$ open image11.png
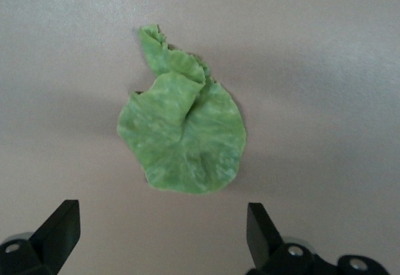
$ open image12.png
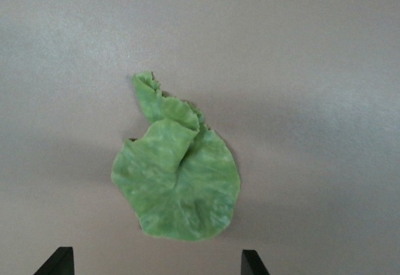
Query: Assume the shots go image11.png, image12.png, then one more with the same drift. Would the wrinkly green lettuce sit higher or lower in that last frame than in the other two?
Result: lower
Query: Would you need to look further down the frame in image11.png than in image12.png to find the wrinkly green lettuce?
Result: no
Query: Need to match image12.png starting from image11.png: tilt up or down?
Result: up
